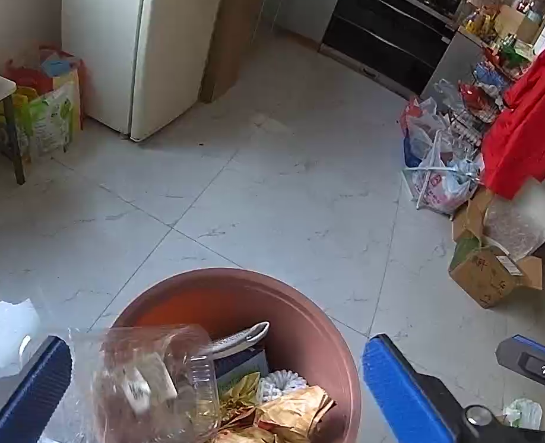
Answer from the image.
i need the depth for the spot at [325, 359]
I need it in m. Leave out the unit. 0.39
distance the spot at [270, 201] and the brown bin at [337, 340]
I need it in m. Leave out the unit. 1.16
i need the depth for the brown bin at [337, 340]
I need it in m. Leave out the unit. 0.38
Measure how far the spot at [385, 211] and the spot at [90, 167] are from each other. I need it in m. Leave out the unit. 1.35
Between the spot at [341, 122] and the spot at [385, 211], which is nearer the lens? spot at [385, 211]
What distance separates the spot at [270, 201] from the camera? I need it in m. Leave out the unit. 1.51
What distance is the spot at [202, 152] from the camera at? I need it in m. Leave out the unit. 1.57
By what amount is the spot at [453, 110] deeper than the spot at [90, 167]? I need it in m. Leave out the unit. 0.92
